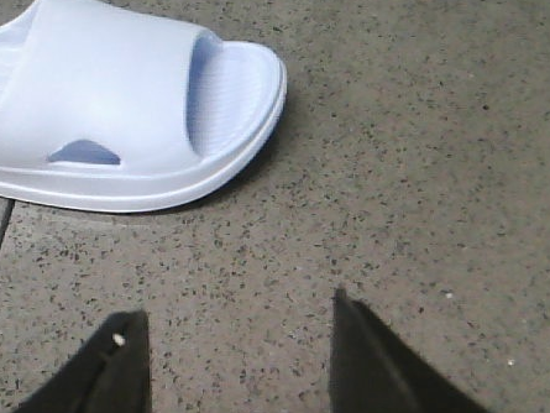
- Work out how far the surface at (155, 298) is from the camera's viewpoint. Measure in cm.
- 25.9 cm
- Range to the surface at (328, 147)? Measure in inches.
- 12.4 in
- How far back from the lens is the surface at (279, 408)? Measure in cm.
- 23.8 cm
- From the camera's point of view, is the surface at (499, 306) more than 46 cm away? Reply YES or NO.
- NO
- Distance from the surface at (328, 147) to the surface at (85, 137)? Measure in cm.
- 12.3 cm
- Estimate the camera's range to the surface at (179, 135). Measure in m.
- 0.266 m
